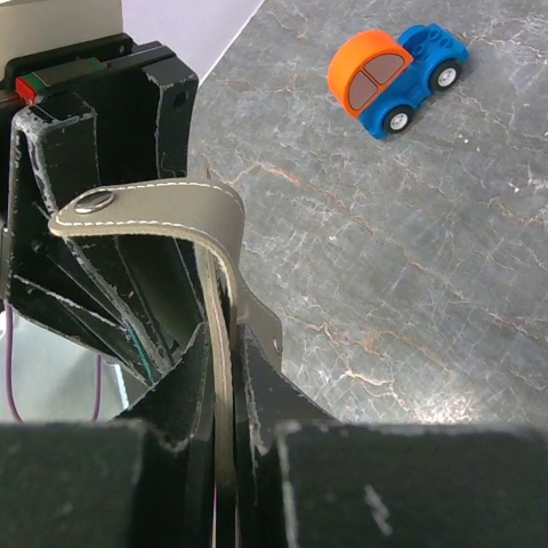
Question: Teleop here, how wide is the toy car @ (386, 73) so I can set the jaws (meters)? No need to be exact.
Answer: 0.10

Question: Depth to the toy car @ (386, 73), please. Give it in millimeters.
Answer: 389

